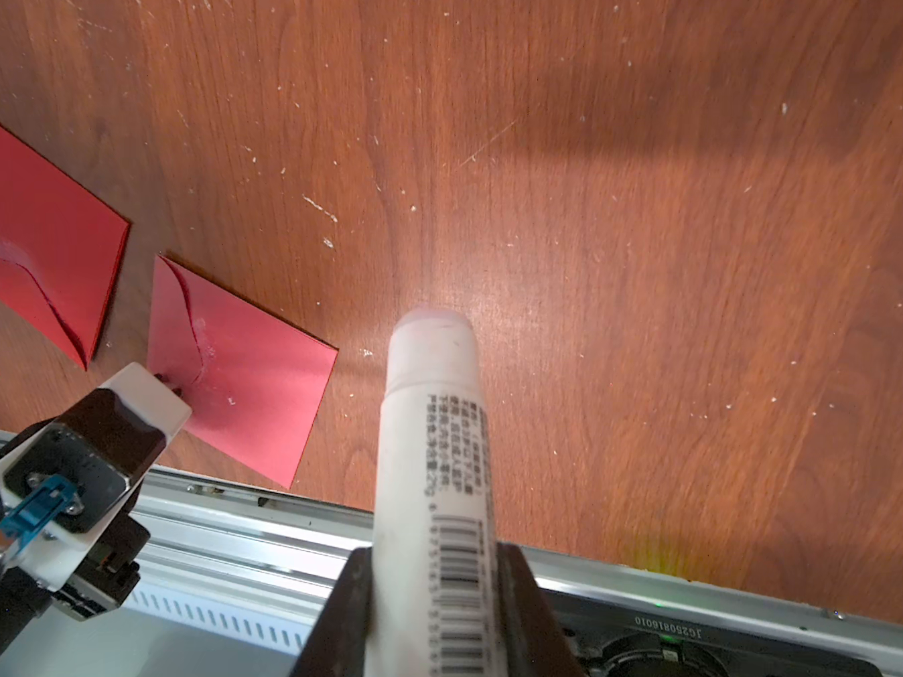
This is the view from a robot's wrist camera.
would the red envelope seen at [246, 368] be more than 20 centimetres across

no

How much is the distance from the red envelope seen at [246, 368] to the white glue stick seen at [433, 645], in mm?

It's about 214 millimetres.

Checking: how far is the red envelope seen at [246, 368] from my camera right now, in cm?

Somewhere near 25.2 centimetres.

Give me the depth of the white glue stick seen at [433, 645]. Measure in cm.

Maybe 6.7 centimetres.

